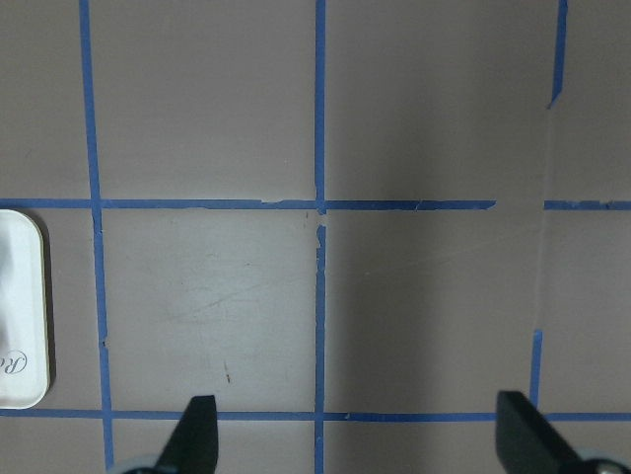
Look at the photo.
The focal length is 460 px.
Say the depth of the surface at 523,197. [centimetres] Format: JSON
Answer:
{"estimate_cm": 48.5}
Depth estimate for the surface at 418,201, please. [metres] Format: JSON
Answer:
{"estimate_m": 0.486}
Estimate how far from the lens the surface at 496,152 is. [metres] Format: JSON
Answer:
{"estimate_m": 0.479}
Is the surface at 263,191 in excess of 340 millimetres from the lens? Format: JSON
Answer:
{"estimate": true}
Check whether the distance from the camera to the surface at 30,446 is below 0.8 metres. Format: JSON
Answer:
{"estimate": true}
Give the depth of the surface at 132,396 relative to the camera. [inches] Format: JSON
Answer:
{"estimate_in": 20.4}
